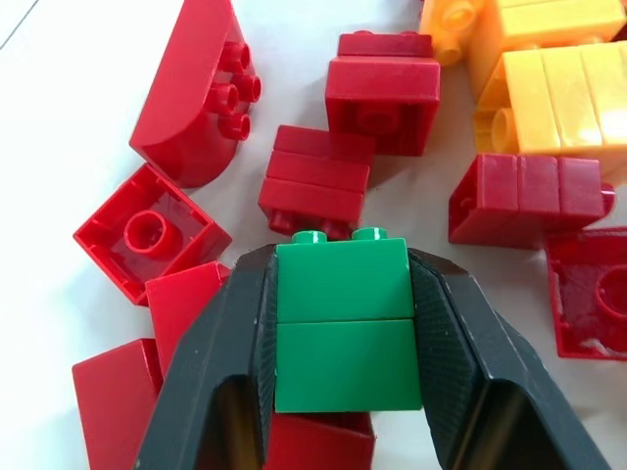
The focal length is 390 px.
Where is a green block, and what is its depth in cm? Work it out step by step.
Position in the image: (338, 366)
Edges: (345, 322), (348, 410)
Apparent size = √((348 - 345)² + (410 - 322)²) = 88 px
Real size ≈ 1.8 cm
Depth = focal length × real size / apparent size = 390 × 1.8 / 88 = 8.0 cm
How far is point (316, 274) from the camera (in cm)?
9.0
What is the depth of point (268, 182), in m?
0.114
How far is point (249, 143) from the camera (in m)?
0.138
